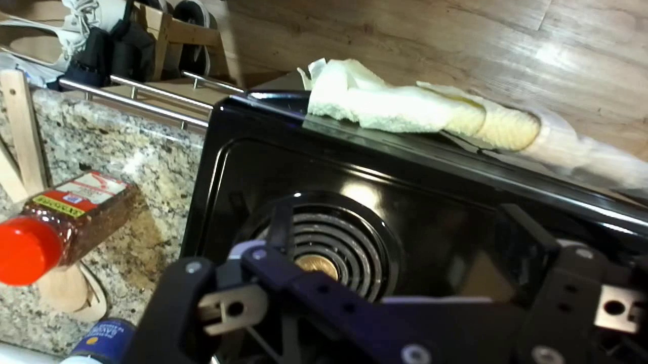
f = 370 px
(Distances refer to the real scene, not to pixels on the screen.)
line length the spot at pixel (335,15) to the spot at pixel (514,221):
1204 mm
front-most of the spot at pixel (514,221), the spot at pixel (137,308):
the spot at pixel (514,221)
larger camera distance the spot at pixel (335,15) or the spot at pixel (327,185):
the spot at pixel (335,15)
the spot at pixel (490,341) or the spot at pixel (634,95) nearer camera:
the spot at pixel (490,341)
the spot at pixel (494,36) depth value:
1223 mm
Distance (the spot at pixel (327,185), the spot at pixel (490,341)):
296 mm
